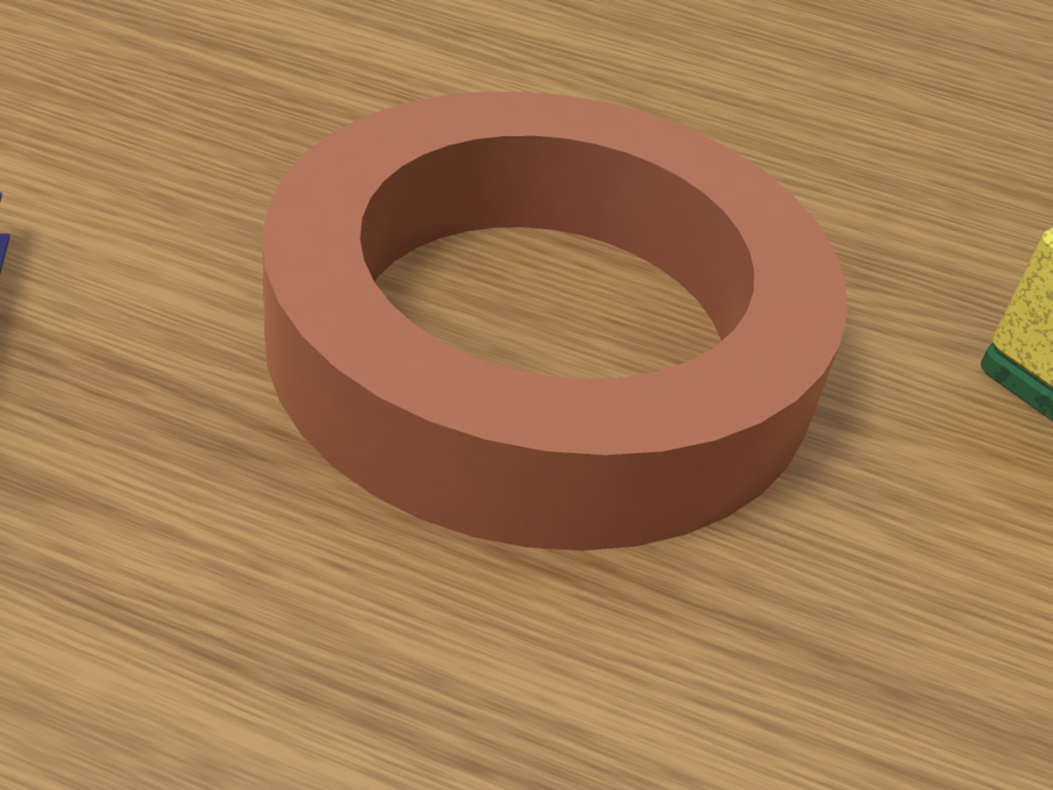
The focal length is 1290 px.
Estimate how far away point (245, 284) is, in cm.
26.6
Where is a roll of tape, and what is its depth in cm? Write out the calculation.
Position in the image: (525, 427)
Edge pixels: (262, 266), (827, 375)
Span in the image = sqrt((827 - 262)**2 + (375 - 266)**2) = 575 px
Actual span ~ 10.3 cm
Depth = focal length * actual span / span in the image = 1290 * 10.3 / 575 = 23.1 cm
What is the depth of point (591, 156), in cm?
27.8
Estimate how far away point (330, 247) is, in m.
0.239
